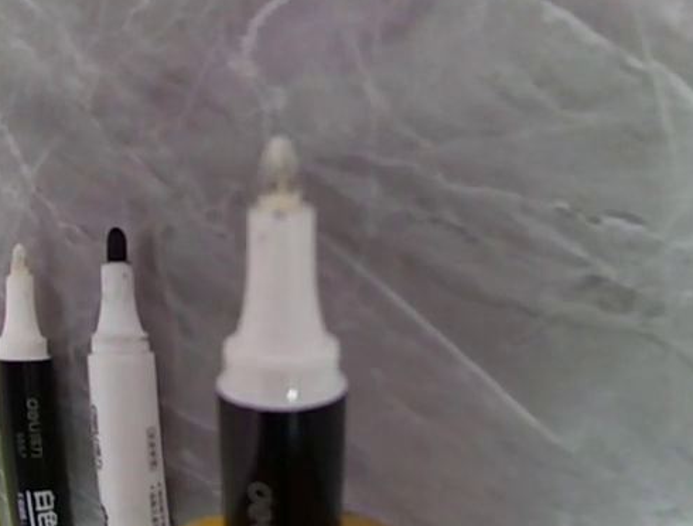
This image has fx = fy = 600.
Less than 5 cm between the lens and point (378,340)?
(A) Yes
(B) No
(B)
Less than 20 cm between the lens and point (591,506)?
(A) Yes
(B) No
(A)
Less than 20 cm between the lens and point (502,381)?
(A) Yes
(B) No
(A)
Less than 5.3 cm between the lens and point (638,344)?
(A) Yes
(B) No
(B)
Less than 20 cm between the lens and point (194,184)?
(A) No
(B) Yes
(B)
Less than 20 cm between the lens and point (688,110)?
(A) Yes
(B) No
(A)
